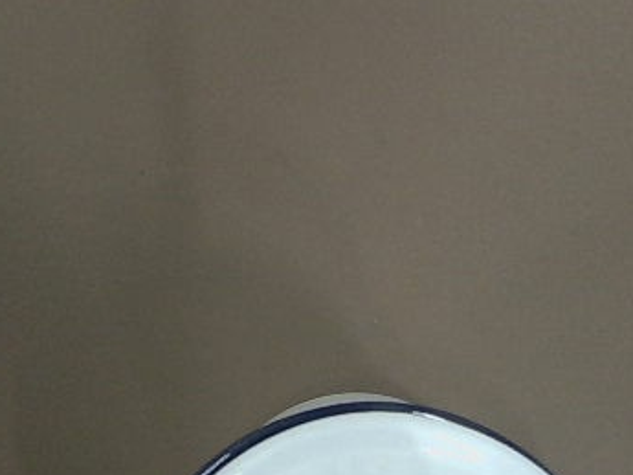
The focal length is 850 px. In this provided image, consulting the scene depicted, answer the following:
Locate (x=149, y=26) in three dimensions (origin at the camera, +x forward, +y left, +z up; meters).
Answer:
(0.294, 0.057, 0.072)

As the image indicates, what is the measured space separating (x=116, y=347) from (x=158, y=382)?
0.060 feet

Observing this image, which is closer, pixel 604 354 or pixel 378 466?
pixel 378 466

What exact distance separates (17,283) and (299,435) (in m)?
0.145

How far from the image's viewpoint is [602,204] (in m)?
0.287

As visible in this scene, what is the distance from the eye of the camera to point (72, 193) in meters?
0.290

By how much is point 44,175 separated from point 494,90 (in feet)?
0.507

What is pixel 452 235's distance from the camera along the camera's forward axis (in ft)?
0.941

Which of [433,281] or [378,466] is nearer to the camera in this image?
[378,466]

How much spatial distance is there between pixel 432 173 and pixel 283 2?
0.252ft

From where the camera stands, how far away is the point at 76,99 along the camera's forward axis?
0.292m

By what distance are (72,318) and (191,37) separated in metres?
0.103

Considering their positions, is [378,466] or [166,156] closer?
[378,466]

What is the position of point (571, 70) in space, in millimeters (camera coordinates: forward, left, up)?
(290, -86, 57)

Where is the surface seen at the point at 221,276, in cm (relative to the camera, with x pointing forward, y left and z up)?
(28.7, 3.2, -1.3)

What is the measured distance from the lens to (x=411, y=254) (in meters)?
0.287

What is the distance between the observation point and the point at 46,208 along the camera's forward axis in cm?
29.0

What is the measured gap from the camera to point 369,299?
28.6 centimetres

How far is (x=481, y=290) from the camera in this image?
0.285m

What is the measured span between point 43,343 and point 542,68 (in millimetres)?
192

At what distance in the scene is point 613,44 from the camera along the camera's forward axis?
0.290 m
